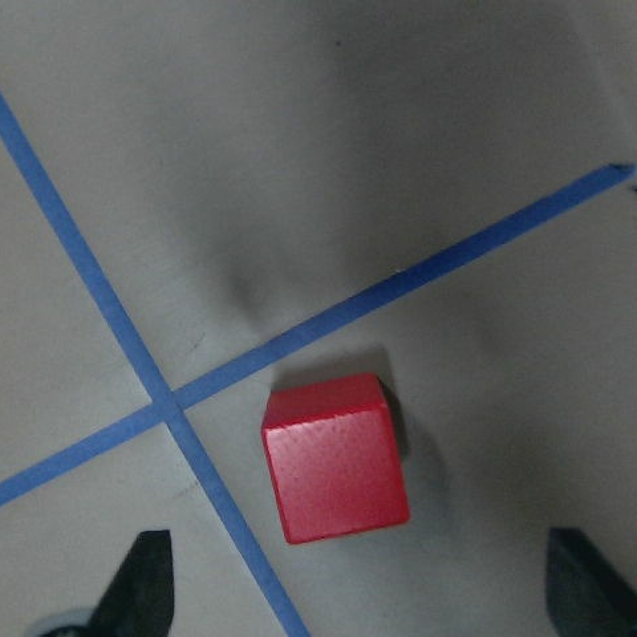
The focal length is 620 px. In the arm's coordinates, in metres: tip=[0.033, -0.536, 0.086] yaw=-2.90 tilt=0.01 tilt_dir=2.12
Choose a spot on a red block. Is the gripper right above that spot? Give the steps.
Red block: at (329, 438)
Spot straight below the gripper: (351, 454)
Error right in the picture ≈ -0.008 m
Error up in the picture ≈ 0.006 m
Picture right, in the arm's axes = (cos(yaw), sin(yaw)) = (cos(-2.90), sin(-2.90)) = (-0.971, -0.239)
Picture up, in the arm's axes = (-sin(yaw), cos(yaw)) = (0.239, -0.971)
Move = error right × picture right + error up × picture up = -0.008 × (-0.971, -0.239) + 0.006 × (0.239, -0.971) = (0.009, -0.004) m
Target = tip + move = (0.033, -0.536) + (0.009, -0.004) = (0.042, -0.540) m
Length of the move = √(0.009² + (-0.004)²) = 0.010 m
Lined up (within 0.02 m)? 0.010 < 0.02, so yes
